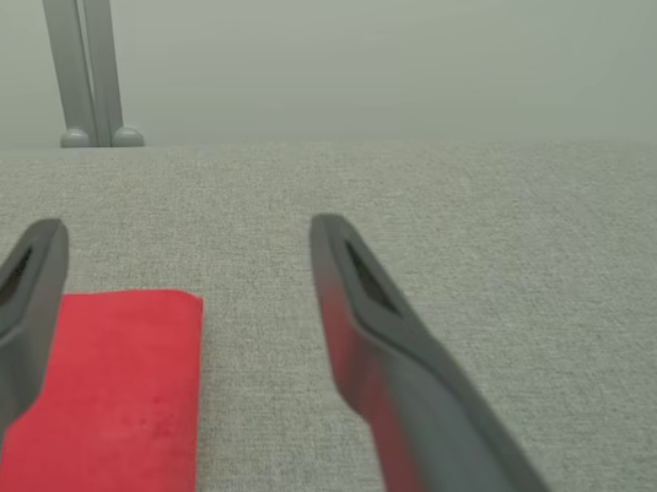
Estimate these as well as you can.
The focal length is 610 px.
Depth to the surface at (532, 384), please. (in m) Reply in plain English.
From where the picture was taken, the surface at (532, 384) is about 0.294 metres away.
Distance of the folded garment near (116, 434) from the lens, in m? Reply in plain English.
Measured from the camera, the folded garment near (116, 434) is 0.209 metres away.
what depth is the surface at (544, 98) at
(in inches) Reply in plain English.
The depth of the surface at (544, 98) is 30.9 inches.
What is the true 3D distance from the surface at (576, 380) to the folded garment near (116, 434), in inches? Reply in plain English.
A straight line from the surface at (576, 380) to the folded garment near (116, 434) would be 7.8 inches long.
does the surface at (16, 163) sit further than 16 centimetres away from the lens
Yes.
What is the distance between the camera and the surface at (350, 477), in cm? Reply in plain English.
From where the picture was taken, the surface at (350, 477) is about 24.3 centimetres away.
